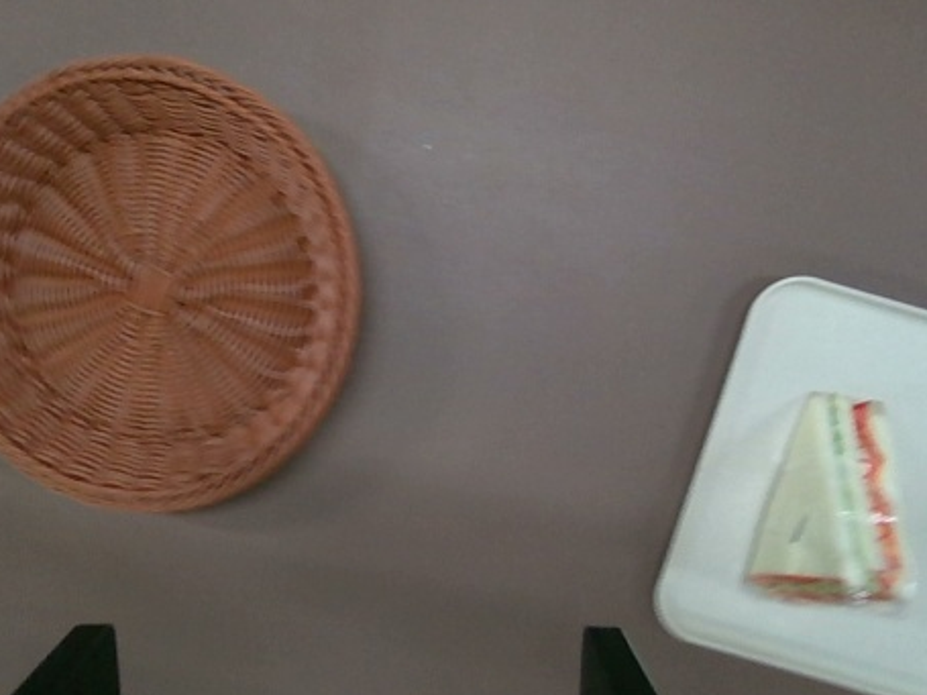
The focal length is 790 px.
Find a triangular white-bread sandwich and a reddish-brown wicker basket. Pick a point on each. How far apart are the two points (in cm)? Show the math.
Triangular white-bread sandwich: pixel (832, 547), depth ≈ 46.7 cm
Reddish-brown wicker basket: pixel (145, 272), depth ≈ 54.8 cm
Difference in the image plane ≈ 46.9 cm
Depth difference = 54.8 - 46.7 = 8.1 cm
Total distance = √(difference in the image plane² + depth difference²) = √(46.9² + 8.1²) = 47.6 cm
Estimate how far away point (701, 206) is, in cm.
53.4
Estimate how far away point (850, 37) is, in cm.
51.7
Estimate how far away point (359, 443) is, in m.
0.56
